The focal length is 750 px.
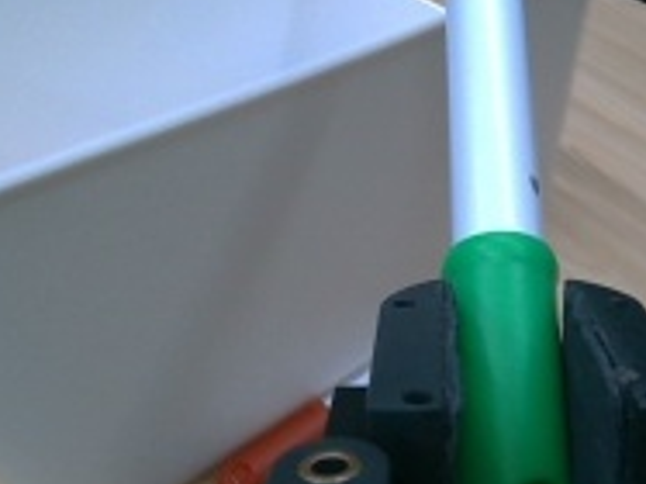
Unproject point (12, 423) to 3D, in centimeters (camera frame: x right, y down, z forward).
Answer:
(-8.1, 4.9, 21.2)

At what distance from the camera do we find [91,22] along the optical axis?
34.4 cm

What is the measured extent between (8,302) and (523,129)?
12.4cm

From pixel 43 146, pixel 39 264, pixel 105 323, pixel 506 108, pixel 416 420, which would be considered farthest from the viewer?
pixel 43 146

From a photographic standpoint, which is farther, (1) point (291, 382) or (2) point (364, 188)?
(1) point (291, 382)

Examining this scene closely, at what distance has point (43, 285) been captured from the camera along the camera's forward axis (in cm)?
18.3

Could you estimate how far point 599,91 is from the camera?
455 mm

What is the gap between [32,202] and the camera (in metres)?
0.17

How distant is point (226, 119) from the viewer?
0.18m

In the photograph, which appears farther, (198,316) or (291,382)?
(291,382)

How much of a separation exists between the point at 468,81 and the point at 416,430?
0.241 feet

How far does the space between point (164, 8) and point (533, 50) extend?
18.4 cm

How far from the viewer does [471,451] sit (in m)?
0.09

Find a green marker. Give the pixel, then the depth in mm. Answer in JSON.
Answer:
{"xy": [509, 395], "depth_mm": 86}

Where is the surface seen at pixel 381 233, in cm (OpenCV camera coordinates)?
(2.0, -0.3, 25.1)

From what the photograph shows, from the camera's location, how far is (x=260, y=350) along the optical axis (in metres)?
0.25

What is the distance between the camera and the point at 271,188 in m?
0.21

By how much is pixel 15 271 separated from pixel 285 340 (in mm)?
96
